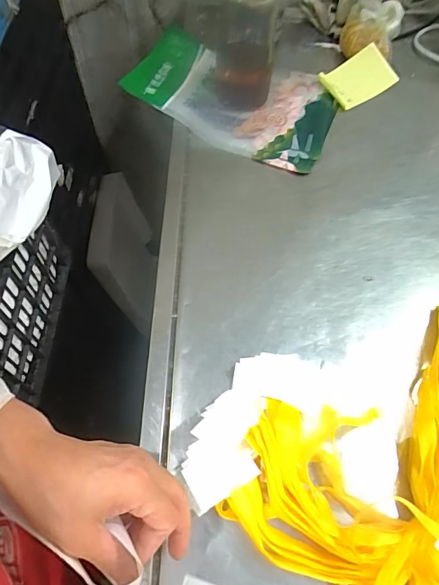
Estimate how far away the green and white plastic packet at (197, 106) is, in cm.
64.1
